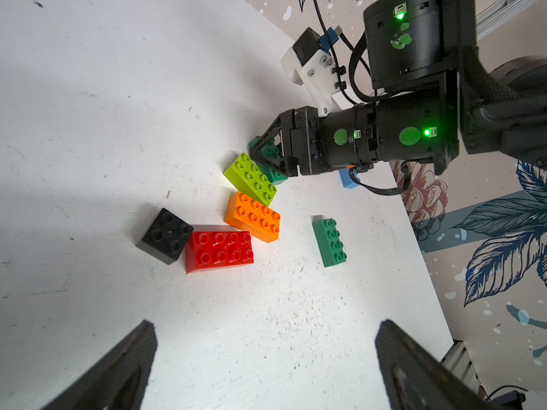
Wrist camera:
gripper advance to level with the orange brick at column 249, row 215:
15.5 centimeters
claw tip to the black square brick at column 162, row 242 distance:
12.3 centimeters
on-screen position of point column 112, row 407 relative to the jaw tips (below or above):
below
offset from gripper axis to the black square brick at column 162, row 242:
8.2 centimeters left and 2.3 centimeters down
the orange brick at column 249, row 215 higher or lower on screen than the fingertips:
higher
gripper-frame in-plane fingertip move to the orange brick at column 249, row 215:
1.7 centimeters left and 4.0 centimeters down
